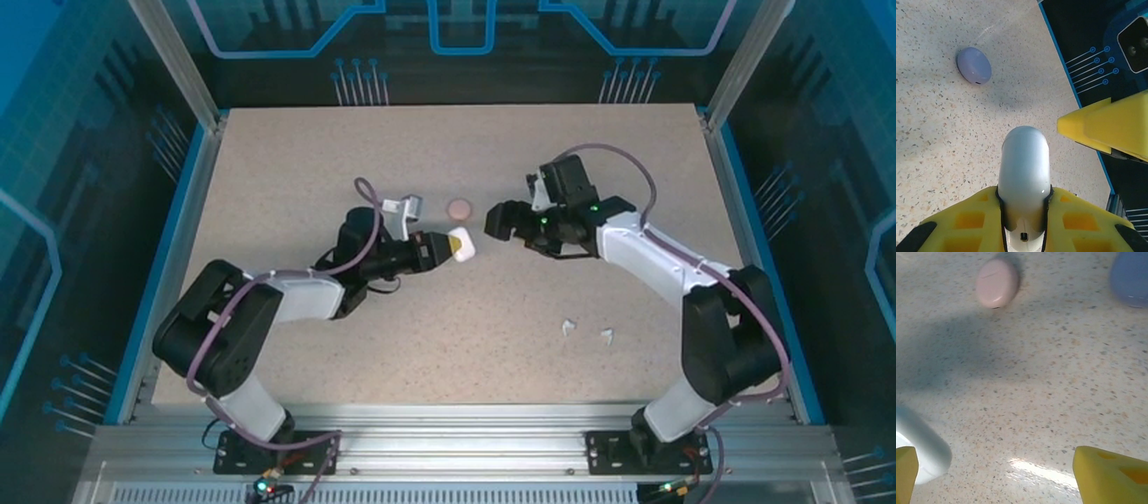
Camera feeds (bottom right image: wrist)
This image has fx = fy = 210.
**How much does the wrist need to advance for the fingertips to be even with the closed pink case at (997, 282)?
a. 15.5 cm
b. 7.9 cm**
a

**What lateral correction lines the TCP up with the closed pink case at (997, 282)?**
Right 0.4 cm.

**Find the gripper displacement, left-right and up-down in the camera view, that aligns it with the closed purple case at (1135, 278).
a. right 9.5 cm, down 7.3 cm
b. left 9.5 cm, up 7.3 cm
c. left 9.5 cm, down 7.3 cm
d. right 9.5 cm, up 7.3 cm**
d

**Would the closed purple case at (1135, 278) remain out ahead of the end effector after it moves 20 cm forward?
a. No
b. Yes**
a

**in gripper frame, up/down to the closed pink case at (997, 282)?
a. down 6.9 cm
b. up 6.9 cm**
b

